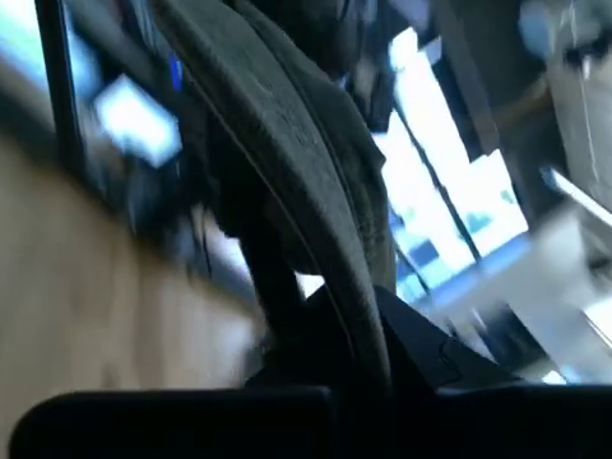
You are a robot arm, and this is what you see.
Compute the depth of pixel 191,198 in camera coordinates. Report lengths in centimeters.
61.7 centimeters.
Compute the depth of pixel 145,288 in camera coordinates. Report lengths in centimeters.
52.8 centimeters.
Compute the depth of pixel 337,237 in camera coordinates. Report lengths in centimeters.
8.0 centimeters.
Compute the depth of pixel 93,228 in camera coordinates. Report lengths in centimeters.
51.1 centimeters.
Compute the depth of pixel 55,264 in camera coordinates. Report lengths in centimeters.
42.5 centimeters.
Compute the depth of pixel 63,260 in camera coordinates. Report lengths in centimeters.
43.9 centimeters.
